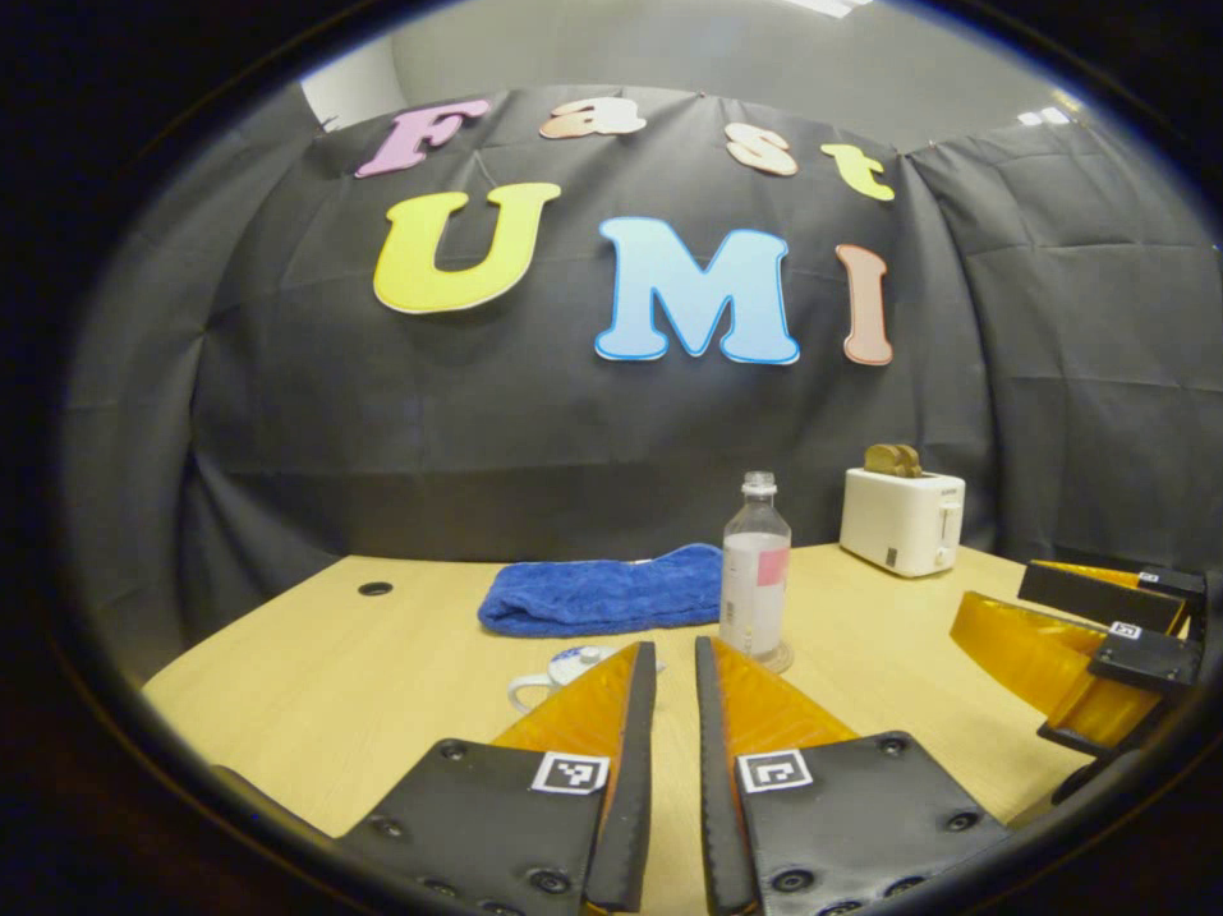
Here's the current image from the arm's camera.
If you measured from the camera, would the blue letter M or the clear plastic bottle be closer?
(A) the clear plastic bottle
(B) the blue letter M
A
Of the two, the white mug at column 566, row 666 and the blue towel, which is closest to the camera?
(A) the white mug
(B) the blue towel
A
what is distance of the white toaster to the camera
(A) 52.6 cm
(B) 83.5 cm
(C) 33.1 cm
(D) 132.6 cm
A
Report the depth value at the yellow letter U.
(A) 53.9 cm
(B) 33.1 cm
A
